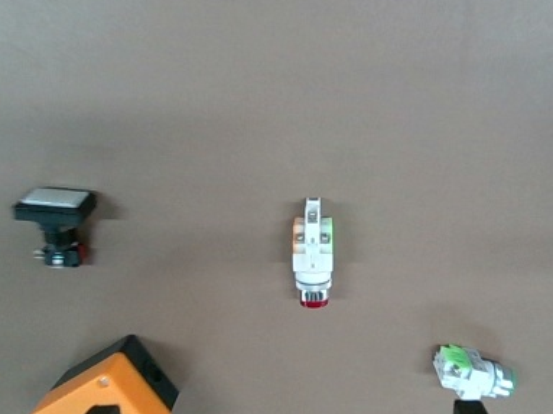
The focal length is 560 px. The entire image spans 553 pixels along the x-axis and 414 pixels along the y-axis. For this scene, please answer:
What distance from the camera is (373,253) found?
0.45m

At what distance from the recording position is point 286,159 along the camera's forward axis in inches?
17.08

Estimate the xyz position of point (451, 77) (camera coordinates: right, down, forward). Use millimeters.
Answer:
(130, -97, 406)

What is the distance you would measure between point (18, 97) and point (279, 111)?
0.20m

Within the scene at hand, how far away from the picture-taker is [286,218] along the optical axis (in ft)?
1.47

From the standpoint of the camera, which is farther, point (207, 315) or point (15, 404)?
point (15, 404)

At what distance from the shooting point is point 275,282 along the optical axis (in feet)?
1.52

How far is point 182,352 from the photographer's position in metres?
0.49

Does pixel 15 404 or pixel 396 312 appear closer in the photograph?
pixel 396 312

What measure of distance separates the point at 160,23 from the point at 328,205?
184 millimetres

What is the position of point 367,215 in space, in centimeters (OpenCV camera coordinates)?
(7.3, 0.7, 44.1)

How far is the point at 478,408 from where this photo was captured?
13.7 cm

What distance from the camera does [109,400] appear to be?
0.43m

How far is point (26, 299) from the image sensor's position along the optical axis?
19.07 inches

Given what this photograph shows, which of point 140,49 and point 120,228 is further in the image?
point 120,228

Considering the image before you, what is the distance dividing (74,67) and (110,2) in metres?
0.06

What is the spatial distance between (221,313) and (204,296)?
2.1 cm

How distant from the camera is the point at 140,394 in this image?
1.463 feet

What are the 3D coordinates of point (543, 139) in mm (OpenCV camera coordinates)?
(206, -52, 413)

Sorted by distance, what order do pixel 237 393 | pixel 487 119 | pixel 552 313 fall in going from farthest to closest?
1. pixel 237 393
2. pixel 552 313
3. pixel 487 119

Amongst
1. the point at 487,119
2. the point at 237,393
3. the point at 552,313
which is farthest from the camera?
the point at 237,393

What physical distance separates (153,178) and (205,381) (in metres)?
0.18

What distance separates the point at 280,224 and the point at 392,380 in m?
0.17
